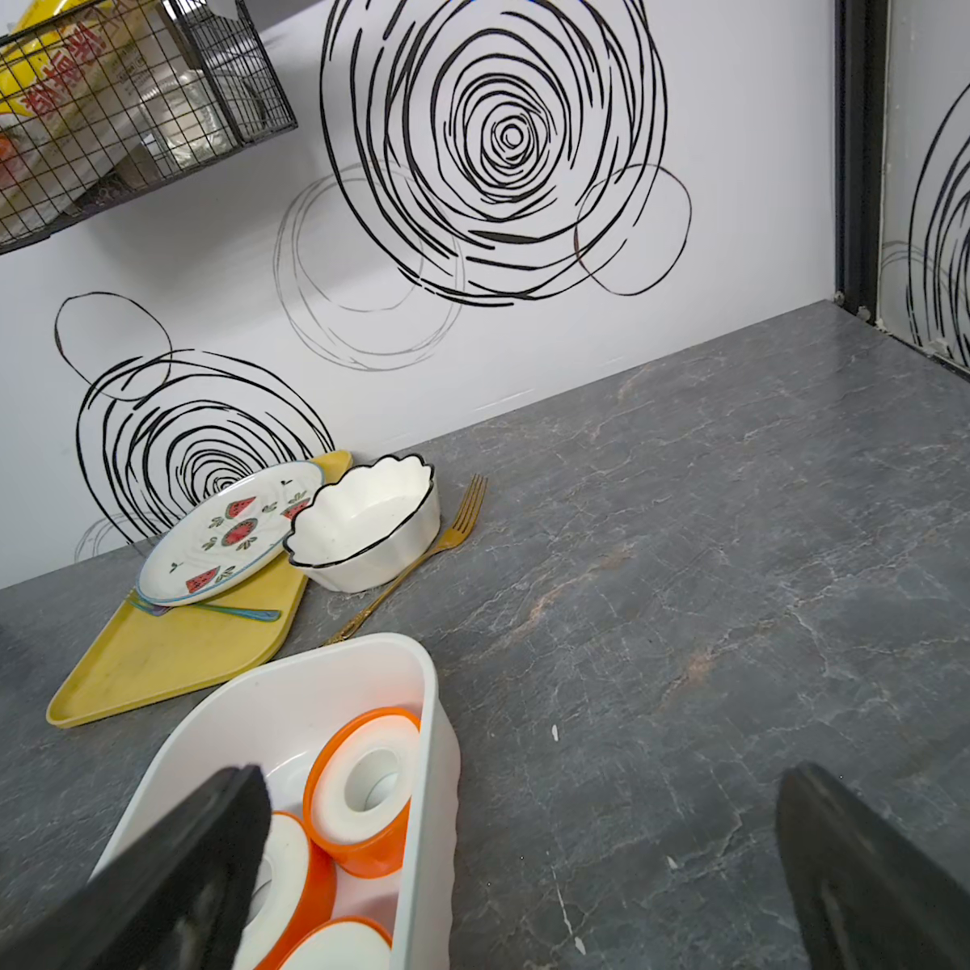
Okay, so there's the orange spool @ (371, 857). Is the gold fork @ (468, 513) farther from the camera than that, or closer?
farther

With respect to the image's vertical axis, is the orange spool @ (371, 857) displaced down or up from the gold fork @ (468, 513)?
down

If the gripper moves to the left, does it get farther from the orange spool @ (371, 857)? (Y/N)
N

